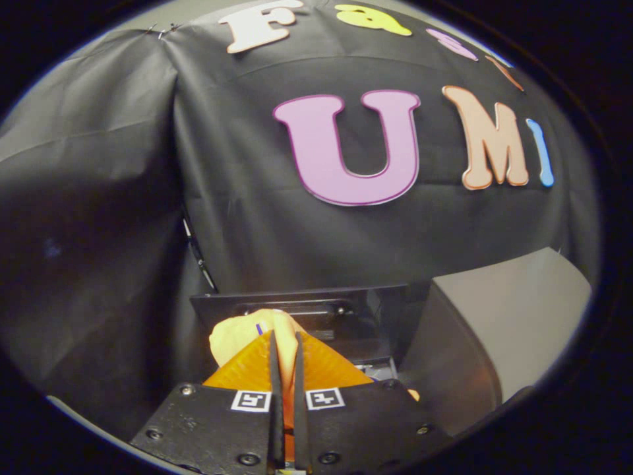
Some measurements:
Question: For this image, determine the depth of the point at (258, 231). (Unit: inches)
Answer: The depth is 20.2 in.

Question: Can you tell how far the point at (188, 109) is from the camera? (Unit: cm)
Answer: The camera is 33.1 cm from the point at (188, 109).

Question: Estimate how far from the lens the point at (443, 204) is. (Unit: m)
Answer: The camera is 0.449 m from the point at (443, 204).

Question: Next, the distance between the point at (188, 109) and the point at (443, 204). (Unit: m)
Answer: About 0.632 m, straight-line.

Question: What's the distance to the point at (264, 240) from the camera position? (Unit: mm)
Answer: Estimated at 522 mm.

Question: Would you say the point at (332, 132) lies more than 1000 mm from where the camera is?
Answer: No

